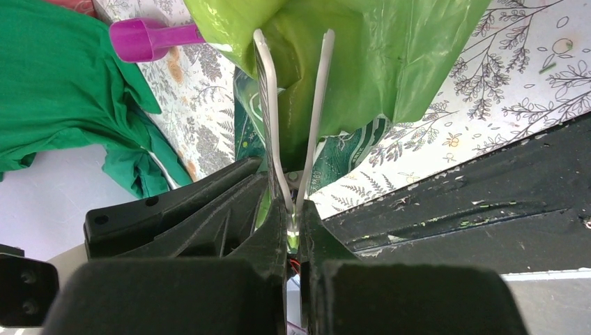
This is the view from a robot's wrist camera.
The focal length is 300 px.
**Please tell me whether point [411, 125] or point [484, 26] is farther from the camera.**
Point [411, 125]

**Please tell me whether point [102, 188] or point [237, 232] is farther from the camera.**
Point [102, 188]

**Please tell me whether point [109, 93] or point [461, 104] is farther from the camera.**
Point [109, 93]

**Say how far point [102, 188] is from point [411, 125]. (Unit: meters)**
About 0.784 meters

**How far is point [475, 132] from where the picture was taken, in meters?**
About 0.240 meters

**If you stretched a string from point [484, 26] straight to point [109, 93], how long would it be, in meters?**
About 0.696 meters

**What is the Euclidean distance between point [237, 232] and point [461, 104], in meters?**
About 0.200 meters

